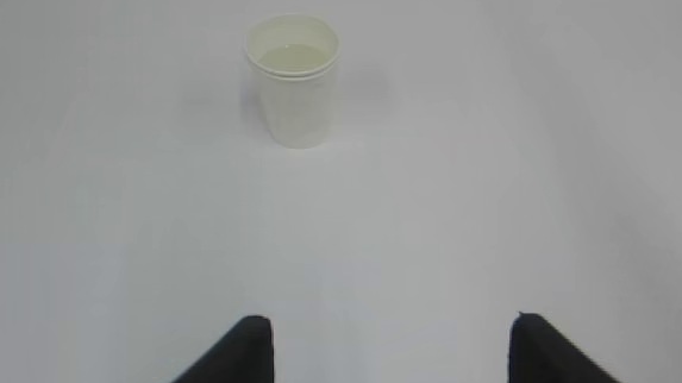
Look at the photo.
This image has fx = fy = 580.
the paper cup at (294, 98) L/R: left
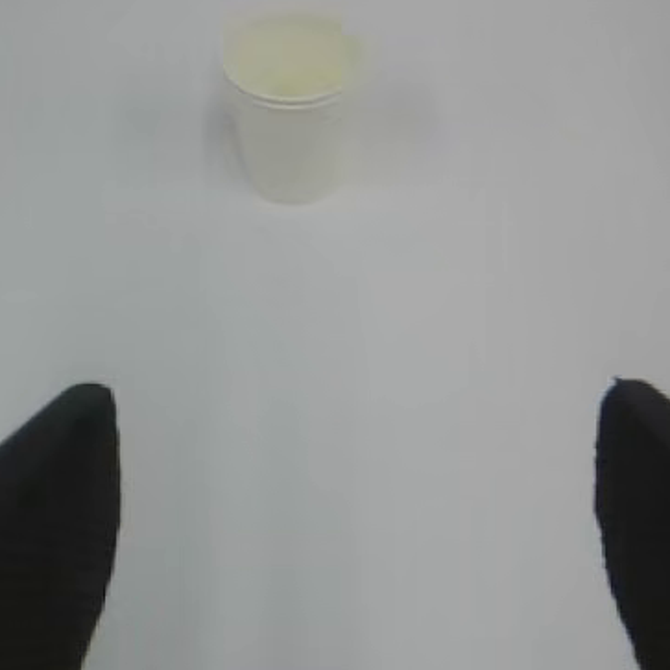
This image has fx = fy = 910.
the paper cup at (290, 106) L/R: left
